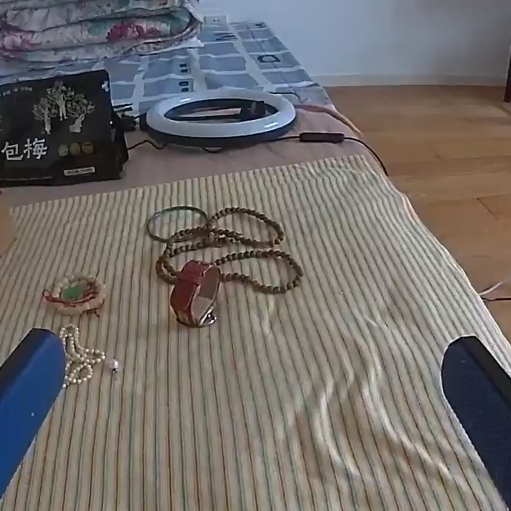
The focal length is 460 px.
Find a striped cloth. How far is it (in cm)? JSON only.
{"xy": [272, 476], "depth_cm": 26.8}
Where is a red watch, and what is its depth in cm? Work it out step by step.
Pixel: (194, 292)
Endpoints: (190, 326), (199, 261)
Span in the image = sqrt((199 - 190)^2 + (326 - 261)^2) = 66 px
Actual span: about 5.7 cm
Distance from the camera = focal length * actual span / span in the image = 460 * 5.7 / 66 = 39.7 cm
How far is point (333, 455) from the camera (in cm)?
27.9
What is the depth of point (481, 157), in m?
1.359
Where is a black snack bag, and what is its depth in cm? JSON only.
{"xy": [54, 129], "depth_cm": 60.2}
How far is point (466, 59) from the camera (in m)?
1.943
